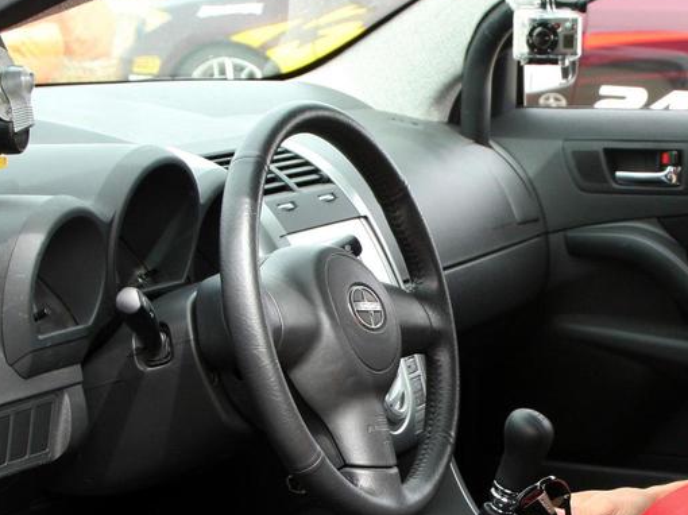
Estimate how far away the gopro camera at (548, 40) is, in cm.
307.8
